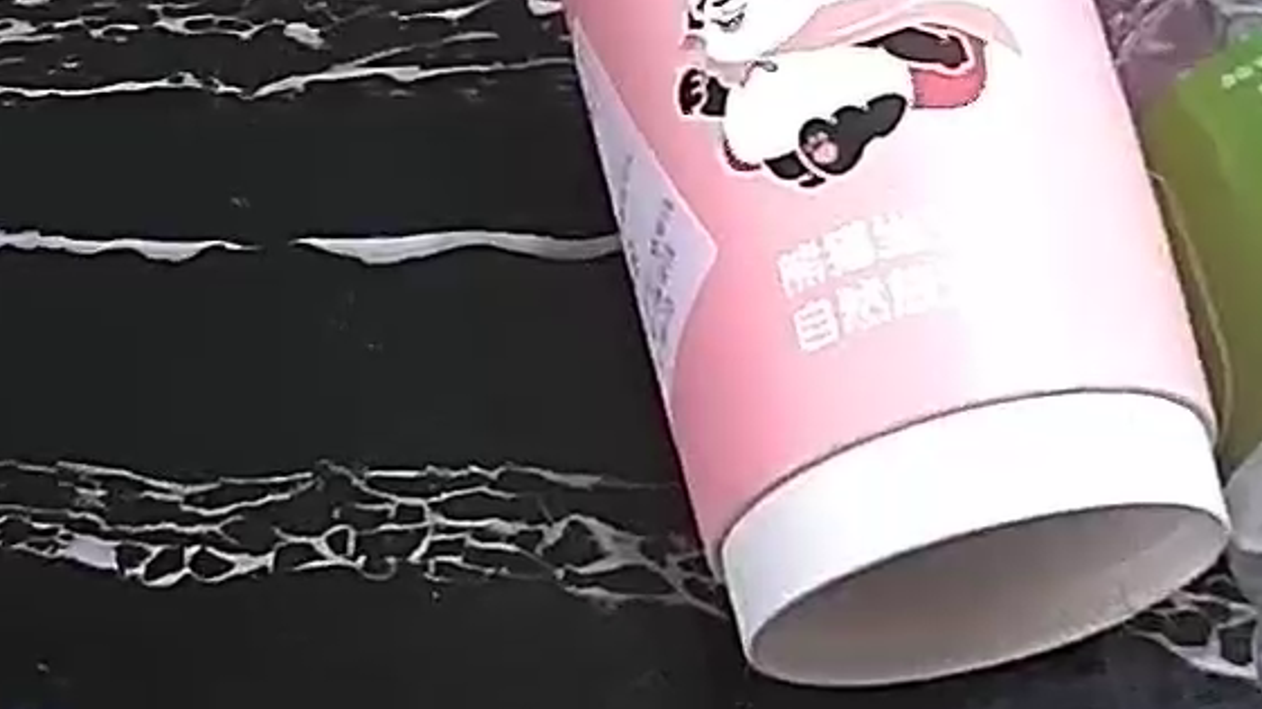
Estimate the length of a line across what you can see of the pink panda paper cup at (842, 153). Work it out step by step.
Real size ≈ 6.6 cm
Edge pixels: (617, 218), (1115, 75)
Apparent size = √((1115 − 617)² + (218 − 75)²) = 518 px
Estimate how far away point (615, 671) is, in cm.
18.9
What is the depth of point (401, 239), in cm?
24.0
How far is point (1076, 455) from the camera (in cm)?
13.6
